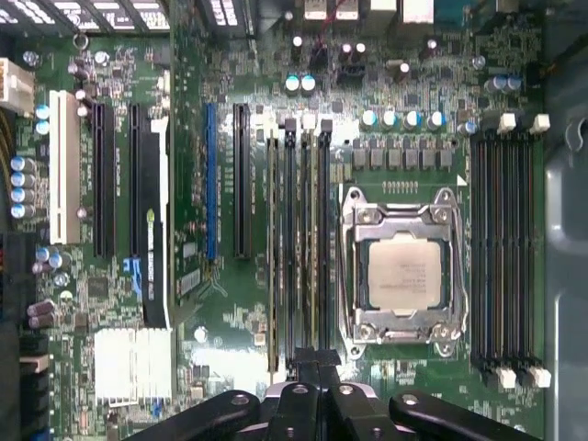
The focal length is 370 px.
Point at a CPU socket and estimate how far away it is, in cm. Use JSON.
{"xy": [401, 254], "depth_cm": 21.4}
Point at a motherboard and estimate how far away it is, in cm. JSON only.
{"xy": [322, 183], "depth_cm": 21.7}
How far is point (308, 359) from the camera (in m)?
0.149
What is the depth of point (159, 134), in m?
0.149
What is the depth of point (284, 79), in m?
0.219
